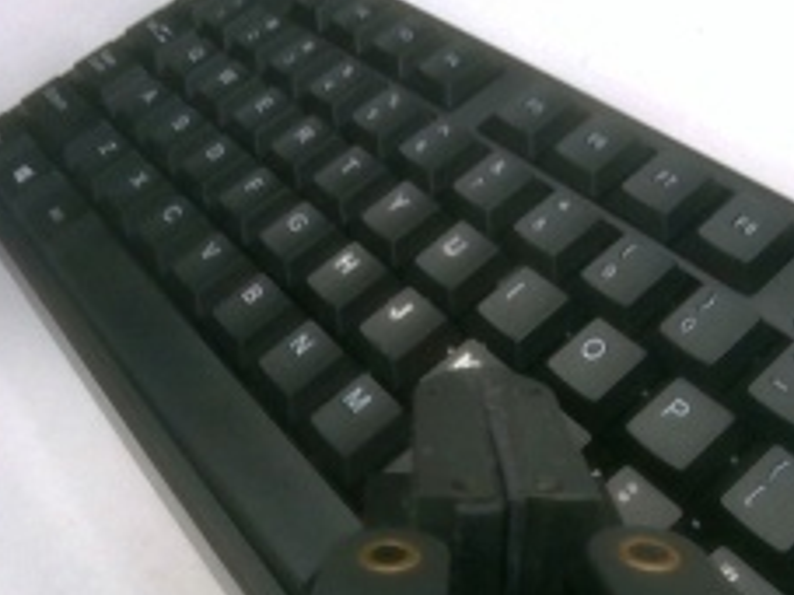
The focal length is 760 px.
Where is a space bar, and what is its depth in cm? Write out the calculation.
Position in the image: (281, 505)
Edge pixels: (164, 427), (228, 377)
Size in pixels = √((228 - 164)² + (427 - 377)²) = 81 px
Physical size ≈ 1.6 cm
Depth = focal length · physical size / size in pixels = 760 · 1.6 / 81 = 15.0 cm
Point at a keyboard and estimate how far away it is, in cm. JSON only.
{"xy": [309, 204], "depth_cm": 17.3}
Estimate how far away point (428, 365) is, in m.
0.147
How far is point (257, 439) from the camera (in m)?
0.146
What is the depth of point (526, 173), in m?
0.163
